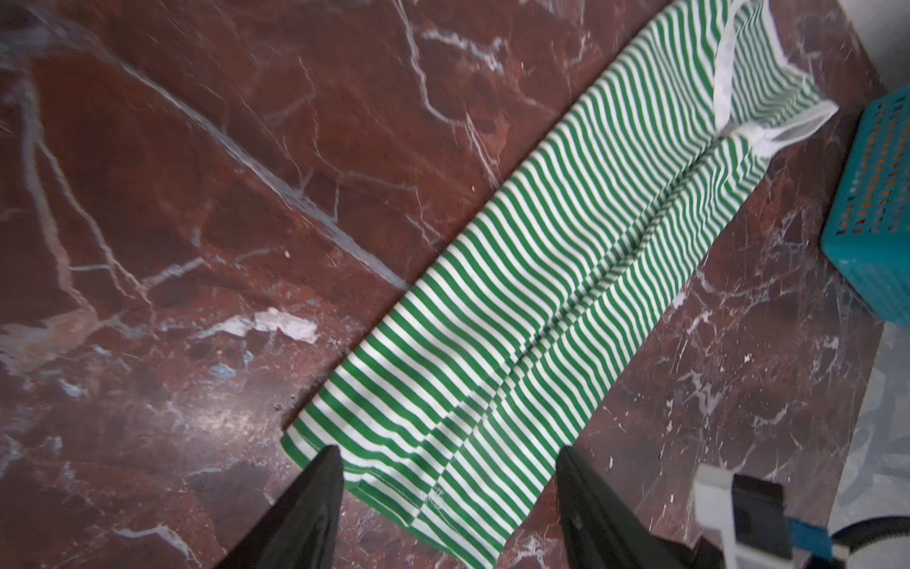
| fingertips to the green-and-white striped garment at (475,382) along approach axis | 10.0 cm. |
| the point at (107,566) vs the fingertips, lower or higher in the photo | Lower. |
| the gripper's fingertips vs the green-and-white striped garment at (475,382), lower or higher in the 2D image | Lower. |
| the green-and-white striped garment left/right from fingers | Right 1.7 cm. |
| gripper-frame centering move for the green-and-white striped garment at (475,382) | Right 1.7 cm, down 6.2 cm. |
